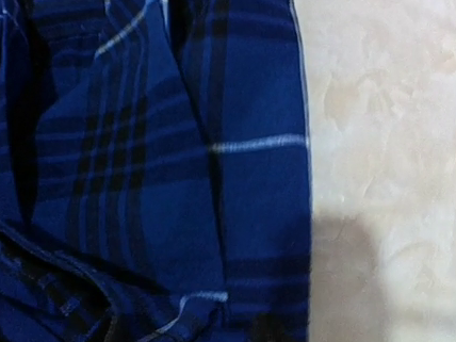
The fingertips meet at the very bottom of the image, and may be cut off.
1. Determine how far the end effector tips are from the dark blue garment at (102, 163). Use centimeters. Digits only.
7.6
